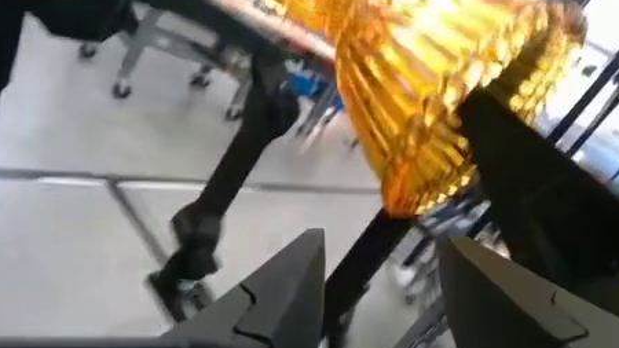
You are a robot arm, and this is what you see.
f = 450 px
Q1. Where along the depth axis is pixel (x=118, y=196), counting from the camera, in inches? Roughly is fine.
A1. 96 in or so.

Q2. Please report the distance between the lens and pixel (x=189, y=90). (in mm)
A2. Estimated at 4360 mm.

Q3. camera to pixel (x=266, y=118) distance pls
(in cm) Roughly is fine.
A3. 65 cm from the camera.

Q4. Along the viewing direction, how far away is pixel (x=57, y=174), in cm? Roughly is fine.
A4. Roughly 231 cm.

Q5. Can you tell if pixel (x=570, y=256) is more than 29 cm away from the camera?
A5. nope

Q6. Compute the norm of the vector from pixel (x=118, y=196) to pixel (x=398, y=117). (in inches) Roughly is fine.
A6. I'd say 100 in.

